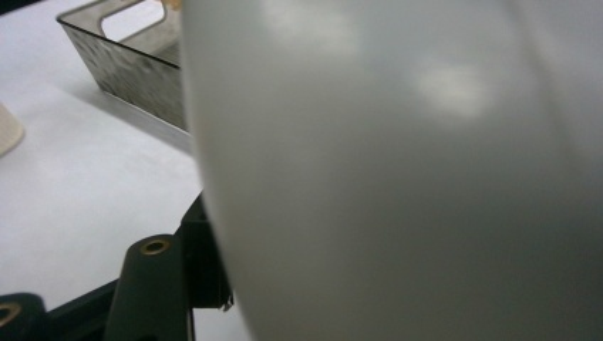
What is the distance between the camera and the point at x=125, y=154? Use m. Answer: 0.277m
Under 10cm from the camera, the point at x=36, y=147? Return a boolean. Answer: False
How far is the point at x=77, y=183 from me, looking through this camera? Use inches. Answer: 10.0in
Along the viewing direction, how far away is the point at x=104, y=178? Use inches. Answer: 10.2in
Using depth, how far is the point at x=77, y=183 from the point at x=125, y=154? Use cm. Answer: 4.4cm
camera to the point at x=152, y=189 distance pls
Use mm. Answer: 254mm
